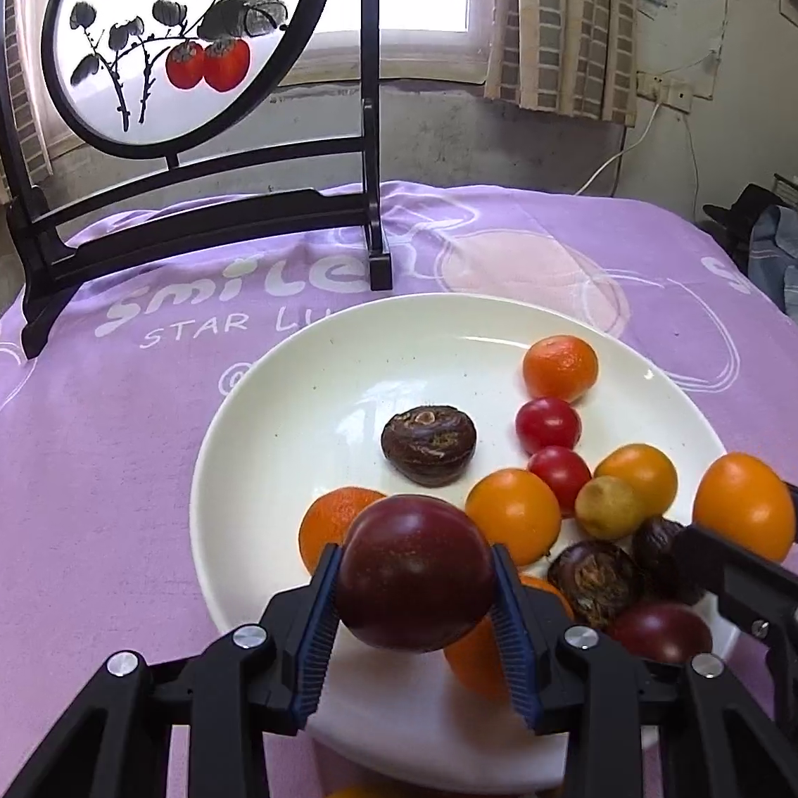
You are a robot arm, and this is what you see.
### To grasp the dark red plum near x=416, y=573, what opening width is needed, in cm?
It measures about 3.5 cm.

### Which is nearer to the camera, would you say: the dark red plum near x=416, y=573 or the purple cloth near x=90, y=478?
It looks like the dark red plum is nearer.

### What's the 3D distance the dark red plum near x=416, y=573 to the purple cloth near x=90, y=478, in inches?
About 8.4 in.

